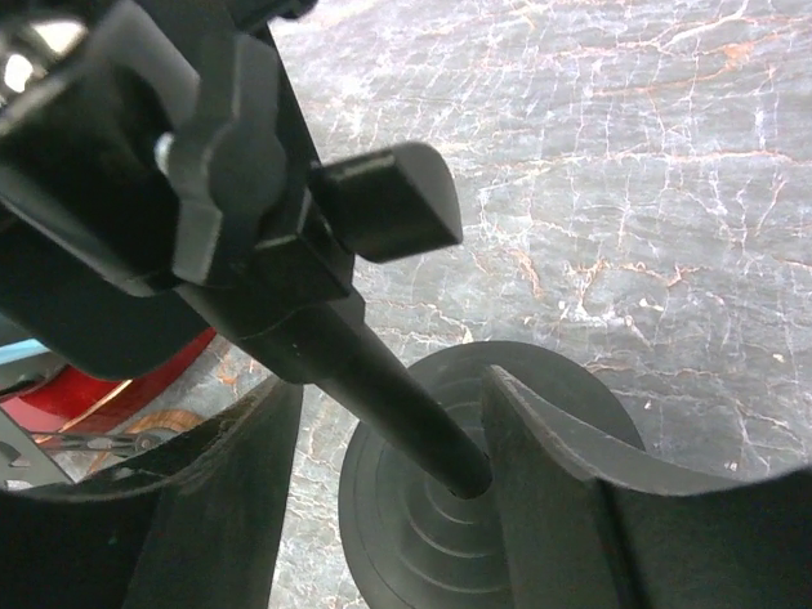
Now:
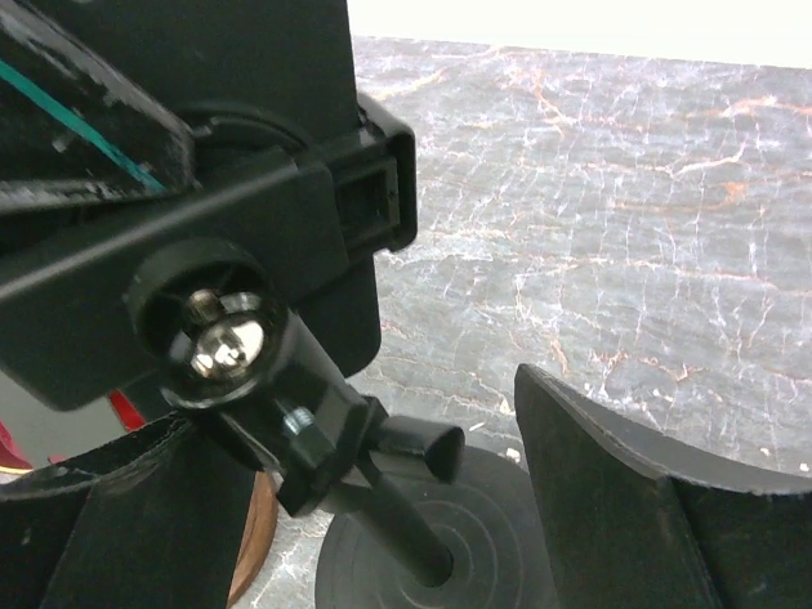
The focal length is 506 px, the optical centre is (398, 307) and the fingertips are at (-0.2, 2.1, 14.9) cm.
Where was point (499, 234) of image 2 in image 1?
[461, 147]
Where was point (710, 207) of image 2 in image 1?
[707, 78]
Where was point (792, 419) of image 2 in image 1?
[811, 315]
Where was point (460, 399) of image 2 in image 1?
[419, 336]
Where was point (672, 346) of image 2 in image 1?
[661, 247]
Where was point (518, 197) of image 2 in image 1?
[482, 103]
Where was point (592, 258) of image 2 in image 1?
[566, 157]
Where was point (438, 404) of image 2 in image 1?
[395, 344]
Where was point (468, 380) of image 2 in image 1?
[427, 314]
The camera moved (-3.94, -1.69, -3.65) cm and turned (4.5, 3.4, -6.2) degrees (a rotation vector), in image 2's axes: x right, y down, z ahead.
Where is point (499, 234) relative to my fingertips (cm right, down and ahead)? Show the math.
Same point in image 1: (461, 147)
Lens distortion: small
Without the rotation = (461, 147) rotated by (-4.5, -3.4, 6.2) degrees = (444, 196)
Disparity in x = 444 - 499 = -55 px
Pixels from centre = 444 - 398 = 46 px
Depth = (focal length · move right - pixels from centre · move ahead) / disparity = (506 · (-3.94) - 46 · (-3.65)) / (-55) = (-1993.64 - (-167.9)) / (-55) = -1825.74 / (-55) = 33.2 cm
Right of the camera = (x - centre x) · depth / focal length = (499 - 398) · 33.2 / 506 = 6.6 cm
Down from the camera = (y - centre y) · depth / focal length = (234 - 307) · 33.2 / 506 = -4.8 cm
From the fingertips = (right, down, depth) - fingertips = (6.6, -4.8, 33.2) - (-0.2, 2.1, 14.9) = (6.8, -6.9, 18.3) cm
Between the fingers? no
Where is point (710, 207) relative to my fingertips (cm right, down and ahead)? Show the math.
Same point in image 1: (707, 78)
Lens distortion: small
Without the rotation = (707, 78) rotated by (-4.5, -3.4, 6.2) degrees = (678, 162)
Disparity in y = 162 - 207 = -45 px
Pixels from centre = 162 - 307 = -145 px
Depth = (focal length · move down - pixels from centre · move ahead) / disparity = (506 · (-1.69) - (-145) · (-3.65)) / (-45) = (-855.14 - 529.25) / (-45) = -1384.39 / (-45) = 30.8 cm
Right of the camera ≈ 19.3 cm
Down from the camera ≈ -6.1 cm
From the fingertips = (right, down, depth) - fingertips = (19.3, -6.1, 30.8) - (-0.2, 2.1, 14.9) = (19.5, -8.2, 15.9) cm
Between the fingers? no
